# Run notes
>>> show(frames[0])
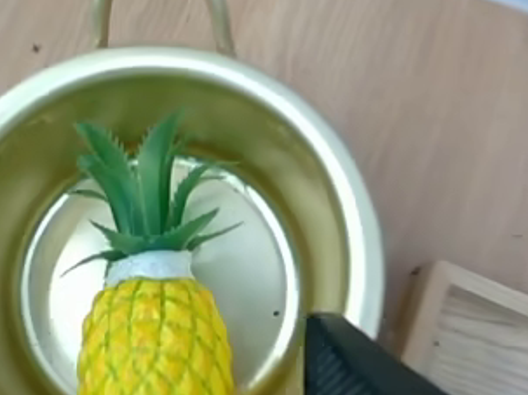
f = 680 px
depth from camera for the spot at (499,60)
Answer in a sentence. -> In this image, the depth of the spot at (499,60) is roughly 344 mm.
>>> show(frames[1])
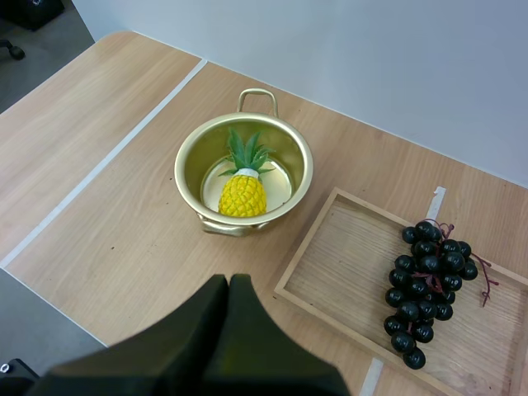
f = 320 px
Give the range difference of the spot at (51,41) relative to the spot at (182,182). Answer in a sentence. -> The depth of the spot at (51,41) minus the depth of the spot at (182,182) comes out to 1337 mm.
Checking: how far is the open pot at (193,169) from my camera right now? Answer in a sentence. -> The estimated depth of the open pot at (193,169) from the camera is 417 mm.
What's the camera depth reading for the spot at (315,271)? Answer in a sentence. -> The range from the camera to the spot at (315,271) is 383 mm.
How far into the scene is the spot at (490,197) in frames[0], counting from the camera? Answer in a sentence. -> The scene depth at the spot at (490,197) in frames[0] is 323 mm.
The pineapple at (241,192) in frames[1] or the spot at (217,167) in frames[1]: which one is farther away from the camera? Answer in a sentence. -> For the pineapple at (241,192) in frames[1] versus the spot at (217,167) in frames[1], the deeper object is the spot at (217,167) in frames[1].
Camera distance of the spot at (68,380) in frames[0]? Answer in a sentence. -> Relative to the camera, the spot at (68,380) in frames[0] sits at a depth of 276 mm.
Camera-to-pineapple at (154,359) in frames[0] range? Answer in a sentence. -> The pineapple at (154,359) in frames[0] sits 237 mm from the camera.
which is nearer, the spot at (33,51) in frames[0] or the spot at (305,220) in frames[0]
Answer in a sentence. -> Of the two, the spot at (33,51) in frames[0] and the spot at (305,220) in frames[0], the one nearest the camera is the spot at (305,220) in frames[0].
